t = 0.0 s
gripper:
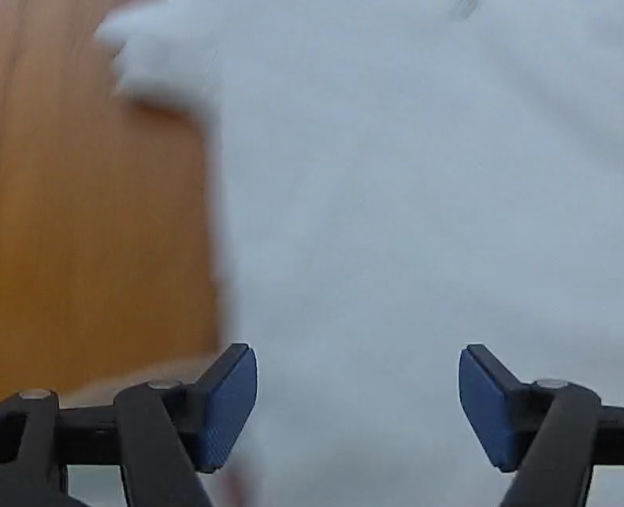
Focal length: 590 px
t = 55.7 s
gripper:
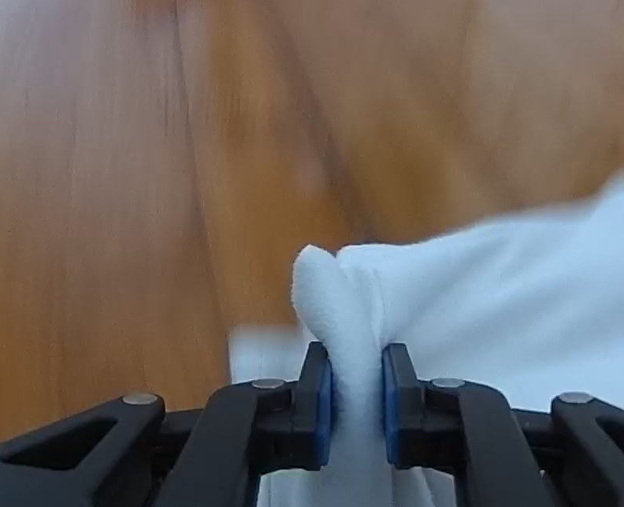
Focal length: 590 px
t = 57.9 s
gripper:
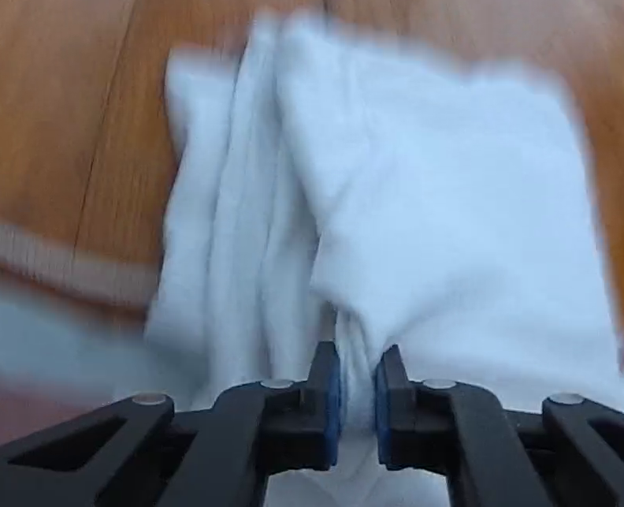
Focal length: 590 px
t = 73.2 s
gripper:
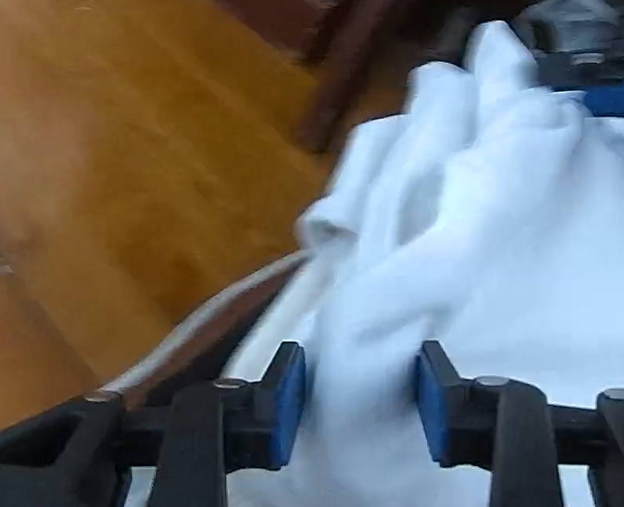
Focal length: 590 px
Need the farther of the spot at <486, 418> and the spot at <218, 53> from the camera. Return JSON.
{"estimate": "spot at <218, 53>"}
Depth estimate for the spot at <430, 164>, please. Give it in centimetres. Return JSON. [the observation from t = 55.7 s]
{"estimate_cm": 30}
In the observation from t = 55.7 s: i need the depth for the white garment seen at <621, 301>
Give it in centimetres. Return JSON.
{"estimate_cm": 20}
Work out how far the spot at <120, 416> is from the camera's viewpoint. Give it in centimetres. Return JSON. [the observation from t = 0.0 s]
{"estimate_cm": 9}
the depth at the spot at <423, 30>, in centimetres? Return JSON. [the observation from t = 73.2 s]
{"estimate_cm": 85}
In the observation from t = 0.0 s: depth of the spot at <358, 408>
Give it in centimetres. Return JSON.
{"estimate_cm": 29}
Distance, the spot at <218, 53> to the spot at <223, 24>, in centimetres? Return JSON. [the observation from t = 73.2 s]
{"estimate_cm": 8}
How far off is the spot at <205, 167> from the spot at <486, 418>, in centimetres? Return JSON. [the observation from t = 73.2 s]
{"estimate_cm": 42}
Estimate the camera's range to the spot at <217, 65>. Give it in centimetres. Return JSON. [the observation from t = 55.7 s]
{"estimate_cm": 37}
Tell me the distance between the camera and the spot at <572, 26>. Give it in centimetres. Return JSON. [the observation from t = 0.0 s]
{"estimate_cm": 42}
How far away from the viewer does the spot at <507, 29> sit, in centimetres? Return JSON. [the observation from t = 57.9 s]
{"estimate_cm": 55}
